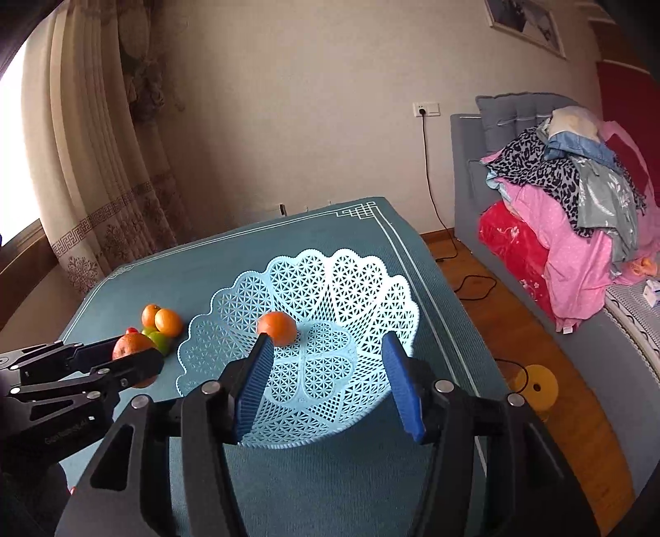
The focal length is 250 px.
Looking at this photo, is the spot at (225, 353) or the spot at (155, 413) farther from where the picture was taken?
spot at (225, 353)

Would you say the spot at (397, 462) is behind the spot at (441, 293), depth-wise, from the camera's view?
nope

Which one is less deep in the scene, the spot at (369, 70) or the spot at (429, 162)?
spot at (369, 70)

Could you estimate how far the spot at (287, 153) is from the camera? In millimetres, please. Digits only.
1288

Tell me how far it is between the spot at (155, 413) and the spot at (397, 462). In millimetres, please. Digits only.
162

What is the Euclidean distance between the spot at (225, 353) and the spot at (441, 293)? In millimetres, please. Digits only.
247

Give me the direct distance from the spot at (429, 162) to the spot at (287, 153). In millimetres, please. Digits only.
859

